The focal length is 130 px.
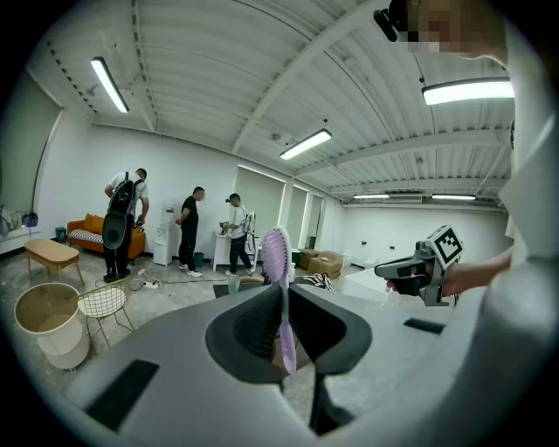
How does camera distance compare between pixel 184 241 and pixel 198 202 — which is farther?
pixel 198 202

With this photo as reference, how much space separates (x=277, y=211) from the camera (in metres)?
3.886

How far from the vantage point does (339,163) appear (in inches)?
97.98

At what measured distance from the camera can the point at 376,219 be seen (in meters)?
4.455

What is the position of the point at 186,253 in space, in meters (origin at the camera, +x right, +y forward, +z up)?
(-1.705, 2.034, -0.561)

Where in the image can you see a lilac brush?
(277, 257)

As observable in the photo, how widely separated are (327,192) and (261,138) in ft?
10.158

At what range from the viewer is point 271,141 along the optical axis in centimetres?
246.0

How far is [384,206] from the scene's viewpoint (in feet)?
12.949

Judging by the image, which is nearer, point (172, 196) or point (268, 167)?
point (172, 196)

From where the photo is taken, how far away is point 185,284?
168.4 centimetres

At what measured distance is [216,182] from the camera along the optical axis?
283.4 centimetres

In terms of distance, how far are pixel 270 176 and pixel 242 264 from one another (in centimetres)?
250.5

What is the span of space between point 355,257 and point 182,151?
21.473ft

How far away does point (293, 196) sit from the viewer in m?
4.150

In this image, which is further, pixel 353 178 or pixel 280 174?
pixel 280 174

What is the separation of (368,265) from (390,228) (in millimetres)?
1615

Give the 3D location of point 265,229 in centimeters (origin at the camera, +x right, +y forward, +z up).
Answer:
(-46.7, 368.6, -19.1)
